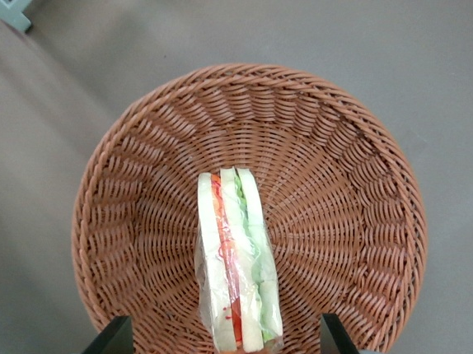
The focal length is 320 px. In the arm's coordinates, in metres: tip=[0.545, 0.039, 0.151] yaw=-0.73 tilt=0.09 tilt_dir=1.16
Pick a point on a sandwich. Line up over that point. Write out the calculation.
Sandwich: at (241, 284)
Where the gripper would land: (231, 274)
Gap right in the image ≈ 0.007 m
Gap up in the image ≈ -0.006 m
Image right, in the arm's axes = (cos(yaw), sin(yaw)) = (cos(-0.73), sin(-0.73)) = (0.745, -0.667)
Image up, in the arm's axes = (-sin(yaw), cos(yaw)) = (0.667, 0.745)
Move = gap right * image right + gap up * image up = 0.007 * (0.745, -0.667) + (-0.006) * (0.667, 0.745) = (0.001, -0.009) m
Target = tip + move = (0.545, 0.039) + (0.001, -0.009) = (0.546, 0.030) m
Length of the move = sqrt(0.001^2 + (-0.009)^2) = 0.009 m
Lined up before moving (within 0.02 m)? 0.009 < 0.02, so yes
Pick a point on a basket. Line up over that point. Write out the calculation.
Basket: at (339, 193)
Where the gripper would land: (231, 274)
Gap right in the image ≈ 0.093 m
Gap up in the image ≈ 0.049 m
Image right, in the arm's axes = (cos(yaw), sin(yaw)) = (cos(-0.73), sin(-0.73)) = (0.745, -0.667)
Image up, in the arm's axes = (-sin(yaw), cos(yaw)) = (0.667, 0.745)
Move = gap right * image right + gap up * image up = 0.093 * (0.745, -0.667) + 0.049 * (0.667, 0.745) = (0.102, -0.026) m
Target = tip + move = (0.545, 0.039) + (0.102, -0.026) = (0.647, 0.013) m
Length of the move = sqrt(0.102^2 + (-0.026)^2) = 0.105 m
Lined up before moving (within 0.02 m)? 0.105 >= 0.02, so no
